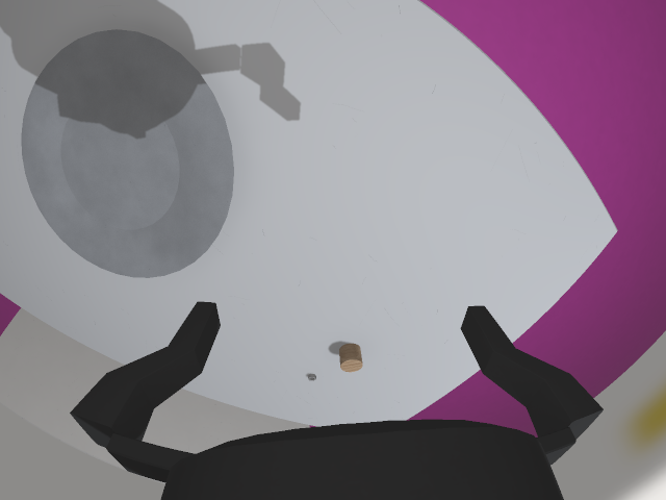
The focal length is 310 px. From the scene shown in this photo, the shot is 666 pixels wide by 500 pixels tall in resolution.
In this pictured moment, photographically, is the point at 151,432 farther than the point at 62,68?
Yes

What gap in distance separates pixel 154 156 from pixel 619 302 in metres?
2.674

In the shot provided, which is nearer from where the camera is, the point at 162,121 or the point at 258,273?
the point at 162,121

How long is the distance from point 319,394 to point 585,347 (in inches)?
101.07

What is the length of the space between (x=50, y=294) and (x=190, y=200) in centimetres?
28.1

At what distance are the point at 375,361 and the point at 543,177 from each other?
280 mm

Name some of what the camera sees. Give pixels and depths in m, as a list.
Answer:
- plate (128, 154): 0.196 m
- cylinder (351, 357): 0.320 m

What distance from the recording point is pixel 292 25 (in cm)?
16.2

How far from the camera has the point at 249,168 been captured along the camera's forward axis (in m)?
0.217

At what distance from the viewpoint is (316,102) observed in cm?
19.4

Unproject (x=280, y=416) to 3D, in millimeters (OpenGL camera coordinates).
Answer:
(-81, -267, -439)

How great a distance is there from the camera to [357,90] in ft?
0.626

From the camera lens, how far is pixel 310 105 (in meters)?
0.195

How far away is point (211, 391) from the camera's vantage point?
0.391 meters

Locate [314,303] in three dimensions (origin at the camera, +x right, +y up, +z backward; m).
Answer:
(-0.018, -0.053, -0.298)

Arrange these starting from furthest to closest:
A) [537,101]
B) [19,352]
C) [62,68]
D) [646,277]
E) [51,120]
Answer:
[646,277] → [537,101] → [19,352] → [51,120] → [62,68]

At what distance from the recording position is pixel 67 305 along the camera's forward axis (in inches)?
11.34

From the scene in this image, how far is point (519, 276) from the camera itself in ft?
0.980
